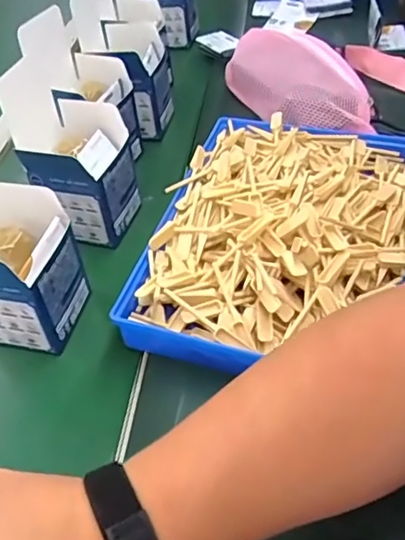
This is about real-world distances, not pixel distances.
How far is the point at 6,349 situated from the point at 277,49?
500mm

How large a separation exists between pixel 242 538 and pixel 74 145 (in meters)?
0.415

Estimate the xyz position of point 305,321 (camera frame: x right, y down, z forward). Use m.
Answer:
(0.082, 0.041, 0.455)

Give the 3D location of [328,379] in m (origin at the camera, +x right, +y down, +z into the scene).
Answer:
(0.065, 0.057, 0.300)

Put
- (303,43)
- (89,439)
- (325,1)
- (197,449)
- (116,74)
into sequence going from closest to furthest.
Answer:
(197,449) → (89,439) → (116,74) → (303,43) → (325,1)

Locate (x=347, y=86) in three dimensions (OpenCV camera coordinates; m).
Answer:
(0.174, -0.221, 0.670)

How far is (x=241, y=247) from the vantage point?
0.486m

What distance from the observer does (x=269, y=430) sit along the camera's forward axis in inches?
11.76

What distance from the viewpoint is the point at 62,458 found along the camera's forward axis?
45.6 cm

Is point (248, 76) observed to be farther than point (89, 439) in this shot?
Yes

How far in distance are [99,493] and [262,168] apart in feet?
1.298

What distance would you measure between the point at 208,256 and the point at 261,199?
0.076 metres

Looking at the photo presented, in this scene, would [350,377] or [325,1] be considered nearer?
[350,377]

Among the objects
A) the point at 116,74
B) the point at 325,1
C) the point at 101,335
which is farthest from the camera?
the point at 325,1

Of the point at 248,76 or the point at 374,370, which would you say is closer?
the point at 374,370

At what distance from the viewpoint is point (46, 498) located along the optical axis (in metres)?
0.273

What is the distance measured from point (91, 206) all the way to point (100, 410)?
19.9 cm

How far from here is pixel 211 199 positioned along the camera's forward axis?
1.830 ft

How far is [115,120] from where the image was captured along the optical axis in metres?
0.567

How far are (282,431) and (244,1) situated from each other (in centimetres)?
89.5

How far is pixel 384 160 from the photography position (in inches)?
24.28

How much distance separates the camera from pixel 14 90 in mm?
511

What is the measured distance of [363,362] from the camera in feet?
0.981
